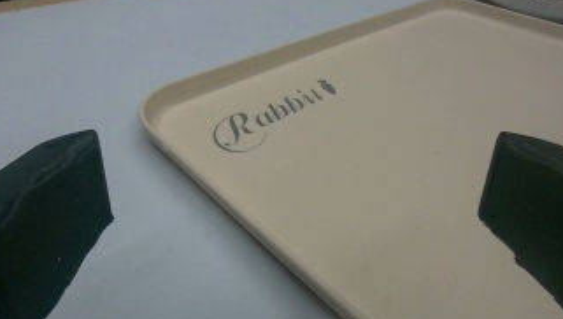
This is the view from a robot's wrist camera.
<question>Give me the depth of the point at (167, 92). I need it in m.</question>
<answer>0.22</answer>
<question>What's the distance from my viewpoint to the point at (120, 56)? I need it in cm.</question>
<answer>28</answer>
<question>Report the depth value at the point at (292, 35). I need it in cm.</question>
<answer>34</answer>
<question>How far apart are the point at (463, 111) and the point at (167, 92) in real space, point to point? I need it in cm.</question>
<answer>19</answer>
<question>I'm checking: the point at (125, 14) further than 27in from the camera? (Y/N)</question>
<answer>N</answer>
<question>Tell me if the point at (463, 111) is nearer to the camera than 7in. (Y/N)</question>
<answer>N</answer>
